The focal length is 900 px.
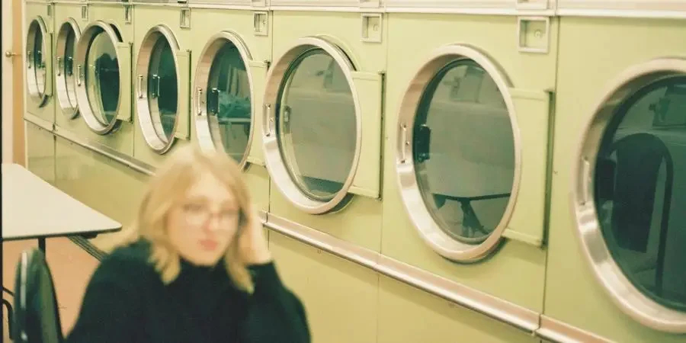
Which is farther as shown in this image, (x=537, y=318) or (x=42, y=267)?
(x=537, y=318)

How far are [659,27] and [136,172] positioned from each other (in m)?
4.27

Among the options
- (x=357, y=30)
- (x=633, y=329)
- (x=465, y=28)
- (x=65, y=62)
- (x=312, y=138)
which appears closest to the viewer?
(x=633, y=329)

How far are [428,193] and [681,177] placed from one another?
101 centimetres

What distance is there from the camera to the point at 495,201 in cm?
335

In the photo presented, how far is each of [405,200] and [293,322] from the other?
4.32 ft

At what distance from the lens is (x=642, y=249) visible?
2723 mm

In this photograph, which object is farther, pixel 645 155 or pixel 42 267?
pixel 645 155

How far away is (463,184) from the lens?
11.6 ft

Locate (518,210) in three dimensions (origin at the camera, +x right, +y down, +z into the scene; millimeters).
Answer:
(559, 125, 2852)

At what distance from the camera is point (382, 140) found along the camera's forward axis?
11.6ft

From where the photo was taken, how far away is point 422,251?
3.35m

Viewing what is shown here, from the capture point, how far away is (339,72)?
431 cm

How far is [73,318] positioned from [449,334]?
148 cm

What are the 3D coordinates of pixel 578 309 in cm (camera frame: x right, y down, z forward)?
(70, 41, 266)

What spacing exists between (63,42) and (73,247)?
75.3 inches

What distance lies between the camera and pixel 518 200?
112 inches

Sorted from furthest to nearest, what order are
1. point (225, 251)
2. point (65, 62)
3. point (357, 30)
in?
point (65, 62), point (357, 30), point (225, 251)

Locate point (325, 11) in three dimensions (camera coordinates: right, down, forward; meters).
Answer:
(-0.08, -0.68, 3.81)

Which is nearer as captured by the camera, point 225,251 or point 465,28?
point 225,251

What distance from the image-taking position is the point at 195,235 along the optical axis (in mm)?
2066

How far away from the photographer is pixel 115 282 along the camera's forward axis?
205cm

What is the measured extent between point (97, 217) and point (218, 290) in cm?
194
